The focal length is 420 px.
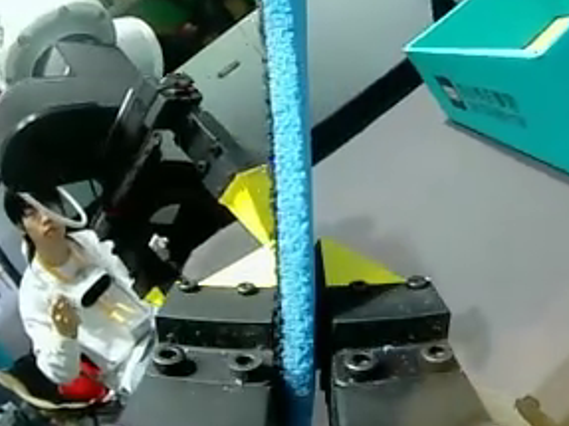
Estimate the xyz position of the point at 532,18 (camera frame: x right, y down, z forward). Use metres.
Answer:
(0.428, -0.305, 0.570)

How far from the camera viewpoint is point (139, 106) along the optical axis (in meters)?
0.213

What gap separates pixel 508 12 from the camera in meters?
0.566

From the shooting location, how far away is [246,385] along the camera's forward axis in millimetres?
73

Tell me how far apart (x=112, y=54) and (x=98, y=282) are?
47.27 inches

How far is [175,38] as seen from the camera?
2417 millimetres

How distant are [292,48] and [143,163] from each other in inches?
7.66

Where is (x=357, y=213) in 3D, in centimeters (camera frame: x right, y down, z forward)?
(10.7, 0.2, 62.0)

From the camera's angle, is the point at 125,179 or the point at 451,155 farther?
the point at 451,155

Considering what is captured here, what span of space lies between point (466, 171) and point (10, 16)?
50.3 centimetres

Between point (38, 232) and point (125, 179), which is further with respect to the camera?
point (38, 232)

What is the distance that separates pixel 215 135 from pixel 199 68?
2.365 meters

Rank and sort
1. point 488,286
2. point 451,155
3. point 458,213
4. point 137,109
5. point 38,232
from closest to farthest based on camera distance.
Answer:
point 137,109, point 488,286, point 458,213, point 451,155, point 38,232

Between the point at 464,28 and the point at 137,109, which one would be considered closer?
the point at 137,109

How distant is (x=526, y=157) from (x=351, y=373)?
1.415 ft

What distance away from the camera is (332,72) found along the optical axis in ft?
8.024

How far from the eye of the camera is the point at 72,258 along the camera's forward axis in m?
1.318

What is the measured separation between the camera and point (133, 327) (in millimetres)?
1299

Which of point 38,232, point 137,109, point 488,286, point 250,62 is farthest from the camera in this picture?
point 250,62

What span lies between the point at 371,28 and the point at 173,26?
1.256 metres

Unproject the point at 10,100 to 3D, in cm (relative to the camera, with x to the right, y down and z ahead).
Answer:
(-14.4, -4.8, 18.1)

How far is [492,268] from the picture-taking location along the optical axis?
34.1 cm

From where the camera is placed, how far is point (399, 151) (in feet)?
2.247
